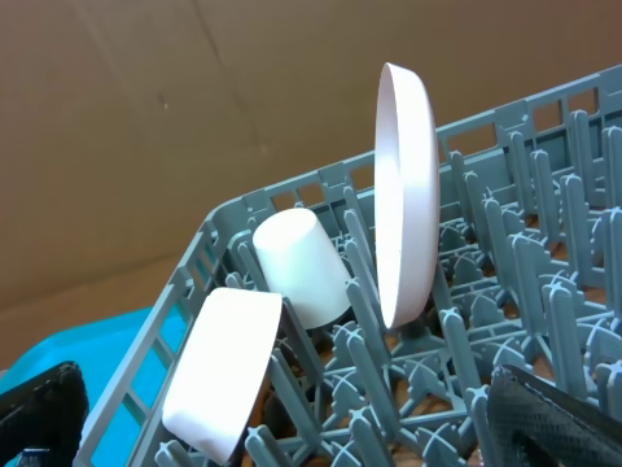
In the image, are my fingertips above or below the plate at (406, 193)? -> below
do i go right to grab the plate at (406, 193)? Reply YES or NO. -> YES
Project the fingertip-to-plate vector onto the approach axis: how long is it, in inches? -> 5.0
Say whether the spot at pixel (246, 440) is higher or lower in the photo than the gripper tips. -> lower
